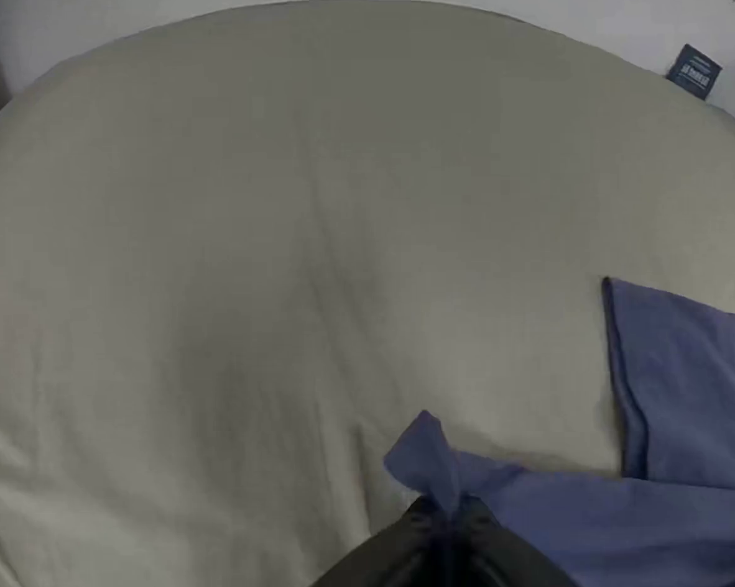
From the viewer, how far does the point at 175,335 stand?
0.172 meters

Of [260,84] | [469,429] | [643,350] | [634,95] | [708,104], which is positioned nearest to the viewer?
[469,429]

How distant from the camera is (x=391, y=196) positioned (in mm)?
223

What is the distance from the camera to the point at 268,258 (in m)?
0.196

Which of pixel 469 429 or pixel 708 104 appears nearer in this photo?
pixel 469 429

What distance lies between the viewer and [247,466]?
14.0cm

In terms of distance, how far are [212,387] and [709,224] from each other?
456 mm

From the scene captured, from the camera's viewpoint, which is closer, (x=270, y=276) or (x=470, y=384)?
(x=470, y=384)

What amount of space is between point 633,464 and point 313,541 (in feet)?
0.576

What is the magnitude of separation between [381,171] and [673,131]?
0.495m

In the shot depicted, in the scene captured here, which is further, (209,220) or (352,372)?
(209,220)

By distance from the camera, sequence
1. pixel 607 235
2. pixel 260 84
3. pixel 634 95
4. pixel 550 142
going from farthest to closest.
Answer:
1. pixel 634 95
2. pixel 260 84
3. pixel 550 142
4. pixel 607 235

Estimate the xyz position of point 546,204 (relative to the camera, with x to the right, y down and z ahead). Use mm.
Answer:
(126, -70, 230)

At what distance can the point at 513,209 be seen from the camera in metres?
0.224

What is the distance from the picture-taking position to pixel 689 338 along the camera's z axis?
0.174 meters

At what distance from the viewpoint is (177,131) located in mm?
271

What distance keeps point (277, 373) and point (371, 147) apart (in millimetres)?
175

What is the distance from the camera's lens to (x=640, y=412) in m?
0.152

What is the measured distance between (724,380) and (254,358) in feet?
1.007

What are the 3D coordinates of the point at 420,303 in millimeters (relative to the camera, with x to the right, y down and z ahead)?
(27, 5, 182)

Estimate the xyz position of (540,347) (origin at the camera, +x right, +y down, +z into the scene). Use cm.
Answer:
(9.1, 2.7, 17.0)

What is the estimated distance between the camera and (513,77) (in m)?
0.362

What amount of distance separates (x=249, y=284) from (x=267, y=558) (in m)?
0.133
